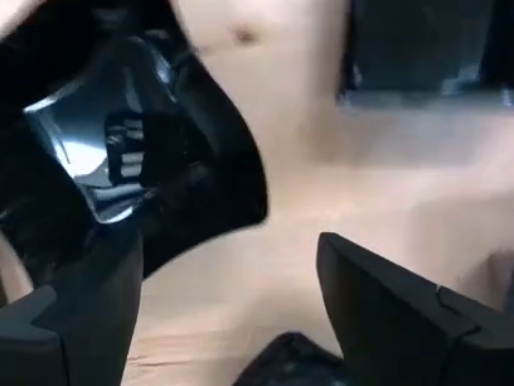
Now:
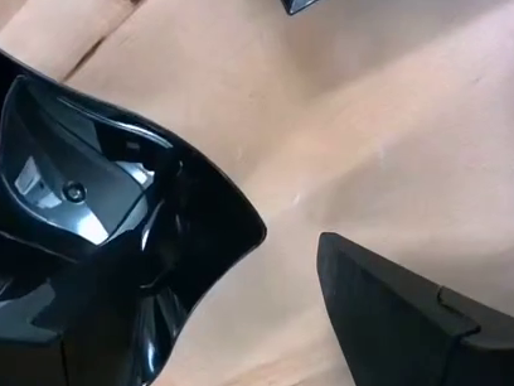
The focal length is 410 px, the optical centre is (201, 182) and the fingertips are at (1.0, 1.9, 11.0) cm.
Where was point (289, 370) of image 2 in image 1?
[188, 347]
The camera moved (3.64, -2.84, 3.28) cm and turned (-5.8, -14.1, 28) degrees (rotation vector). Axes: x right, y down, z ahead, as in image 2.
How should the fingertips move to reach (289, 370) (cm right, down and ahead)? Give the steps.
In image 1: (188, 347)
Lens distortion: small
Corrected for the turn = (188, 347) rotated by (5.8, 14.1, -28) degrees = (356, 270)
Shift in y = 270 - 370 = -100 px
Pixels from centre = 270 - 182 = 88 px
Depth = (focal length × move down - pixels from centre × move ahead) / shift = (410 × (-2.84) - 88 × 3.28) / (-100) = (-1164.4 - 288.64) / (-100) = -1453.04 / (-100) = 14.5 cm
Right of the camera = (x - centre x) × depth / focal length = (289 - 201) × 14.5 / 410 = 3.1 cm
Down from the camera = (y - centre y) × depth / focal length = (370 - 182) × 14.5 / 410 = 6.6 cm
Offset = (right, down, depth) - fingertips = (3.1, 6.6, 14.5) - (1.0, 1.9, 11.0) = (2.1, 4.7, 3.5) cm
Is that point where the fingertips would close? no
